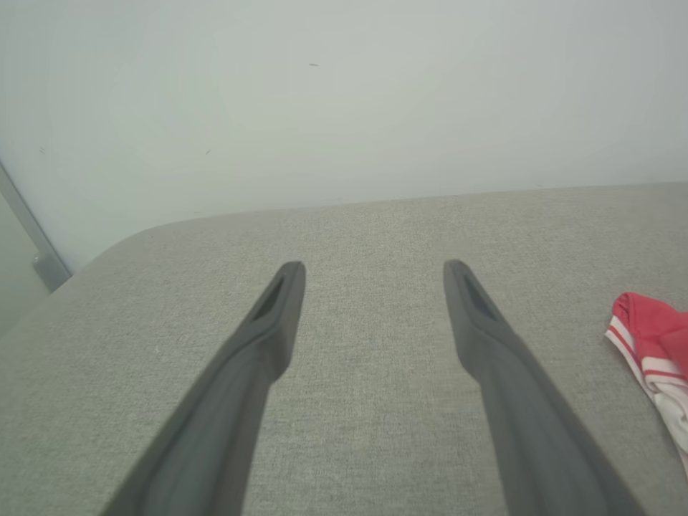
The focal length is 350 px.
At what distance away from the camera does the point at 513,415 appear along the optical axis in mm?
60

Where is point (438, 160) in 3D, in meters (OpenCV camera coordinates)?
(0.165, -0.170, 0.586)

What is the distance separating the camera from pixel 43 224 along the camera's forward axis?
0.79 meters

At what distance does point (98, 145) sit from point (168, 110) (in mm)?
162

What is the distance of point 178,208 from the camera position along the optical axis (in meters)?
0.71

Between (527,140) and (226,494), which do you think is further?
(527,140)

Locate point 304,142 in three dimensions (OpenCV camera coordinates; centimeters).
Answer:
(-6.6, -19.8, 60.2)

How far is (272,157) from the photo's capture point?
2.053 feet

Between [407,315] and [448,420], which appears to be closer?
[448,420]

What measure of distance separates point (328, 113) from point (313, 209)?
0.20 metres

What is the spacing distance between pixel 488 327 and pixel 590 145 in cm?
63.6

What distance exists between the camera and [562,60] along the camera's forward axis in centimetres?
47.5

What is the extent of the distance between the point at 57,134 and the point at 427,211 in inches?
26.69

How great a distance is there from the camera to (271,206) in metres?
0.68

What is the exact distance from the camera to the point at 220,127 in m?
0.61

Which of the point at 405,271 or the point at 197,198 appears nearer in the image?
the point at 405,271

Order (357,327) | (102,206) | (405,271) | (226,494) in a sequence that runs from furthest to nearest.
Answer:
(102,206), (405,271), (357,327), (226,494)

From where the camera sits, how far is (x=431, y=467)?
0.578 feet

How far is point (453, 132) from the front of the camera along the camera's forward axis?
0.56 m

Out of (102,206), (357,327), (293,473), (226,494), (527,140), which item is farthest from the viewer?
(102,206)

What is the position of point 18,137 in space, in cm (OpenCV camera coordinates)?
(-59.3, -22.0, 67.4)

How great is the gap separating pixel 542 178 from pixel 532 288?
1.361 ft

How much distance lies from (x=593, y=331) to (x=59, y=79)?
818 millimetres
